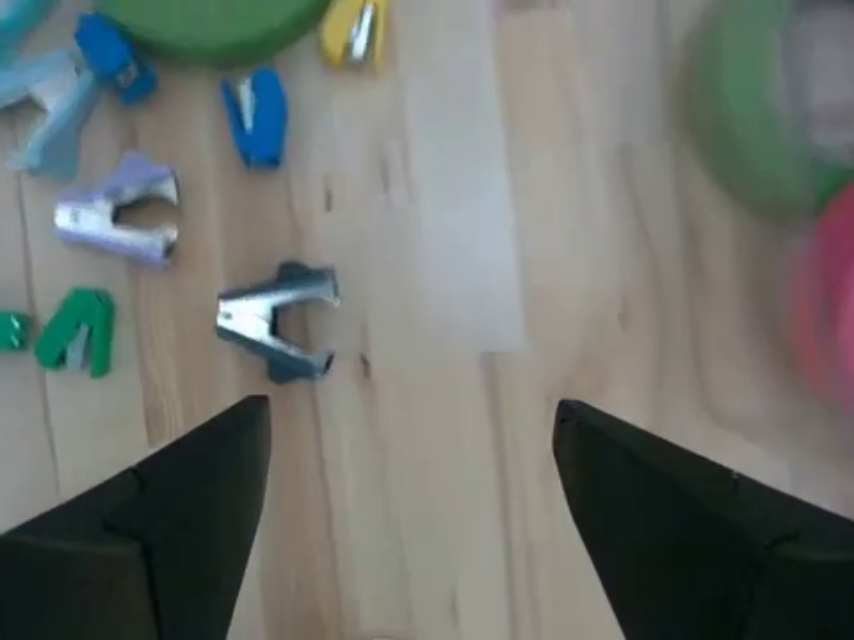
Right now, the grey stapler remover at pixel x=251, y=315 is fifteen centimetres from the gripper tips.
